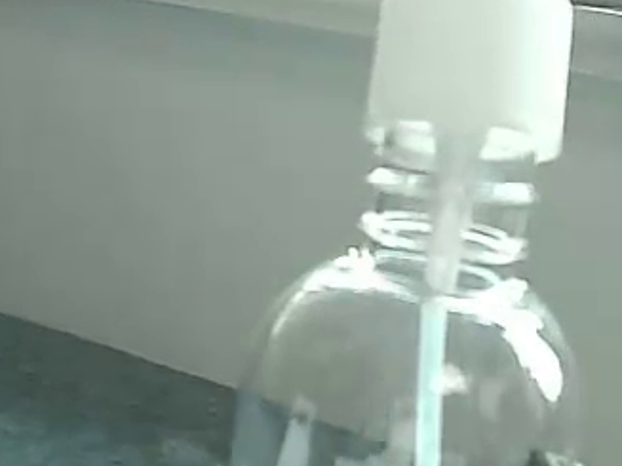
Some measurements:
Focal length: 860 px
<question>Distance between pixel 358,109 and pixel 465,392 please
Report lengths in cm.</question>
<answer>roughly 42.5 centimetres</answer>
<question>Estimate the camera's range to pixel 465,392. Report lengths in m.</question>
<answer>roughly 0.091 metres</answer>
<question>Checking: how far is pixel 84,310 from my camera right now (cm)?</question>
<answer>roughly 63.7 centimetres</answer>
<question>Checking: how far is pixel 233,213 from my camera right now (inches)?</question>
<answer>roughly 22.1 inches</answer>
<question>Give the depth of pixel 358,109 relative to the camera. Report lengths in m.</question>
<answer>roughly 0.507 metres</answer>
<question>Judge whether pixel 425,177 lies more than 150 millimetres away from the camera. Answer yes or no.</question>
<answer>no</answer>
